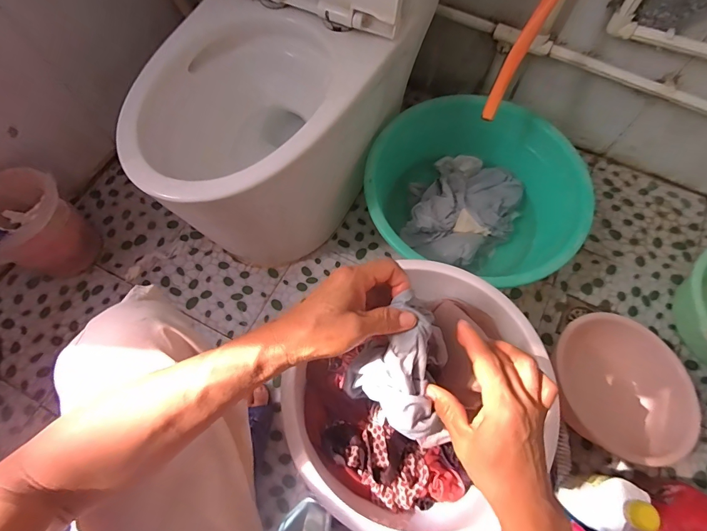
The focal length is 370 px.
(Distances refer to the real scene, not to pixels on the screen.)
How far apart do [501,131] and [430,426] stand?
76.0cm

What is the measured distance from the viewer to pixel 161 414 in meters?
0.29

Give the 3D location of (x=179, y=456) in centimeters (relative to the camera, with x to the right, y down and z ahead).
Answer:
(-16.6, 18.2, 35.4)

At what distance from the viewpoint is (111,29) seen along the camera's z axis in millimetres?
908

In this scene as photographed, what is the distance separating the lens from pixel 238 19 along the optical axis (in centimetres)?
67.6

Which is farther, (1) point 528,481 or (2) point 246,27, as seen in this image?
(2) point 246,27

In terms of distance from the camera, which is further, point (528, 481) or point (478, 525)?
point (478, 525)

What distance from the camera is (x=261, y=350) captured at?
0.997 feet

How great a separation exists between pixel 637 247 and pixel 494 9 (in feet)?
2.07

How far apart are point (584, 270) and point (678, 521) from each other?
48.3cm

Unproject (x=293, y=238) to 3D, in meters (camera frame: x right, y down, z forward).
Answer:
(-0.127, -0.058, 0.791)

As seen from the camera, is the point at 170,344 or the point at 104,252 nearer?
the point at 170,344

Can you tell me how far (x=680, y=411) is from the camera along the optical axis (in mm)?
676

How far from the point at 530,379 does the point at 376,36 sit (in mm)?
595

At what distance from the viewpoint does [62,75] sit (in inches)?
34.13

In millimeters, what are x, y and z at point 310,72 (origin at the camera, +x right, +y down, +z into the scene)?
(-91, -406, 781)

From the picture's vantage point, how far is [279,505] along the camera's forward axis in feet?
2.25

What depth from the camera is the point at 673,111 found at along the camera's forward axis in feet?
2.63

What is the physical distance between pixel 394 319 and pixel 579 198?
589 mm

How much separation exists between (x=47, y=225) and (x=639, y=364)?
1.18 meters

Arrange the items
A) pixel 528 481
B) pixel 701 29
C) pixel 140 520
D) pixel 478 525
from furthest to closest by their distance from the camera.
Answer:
pixel 701 29 > pixel 478 525 > pixel 140 520 > pixel 528 481

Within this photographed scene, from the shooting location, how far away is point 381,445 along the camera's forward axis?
44.9 cm

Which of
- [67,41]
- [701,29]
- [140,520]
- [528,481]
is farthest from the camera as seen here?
[67,41]
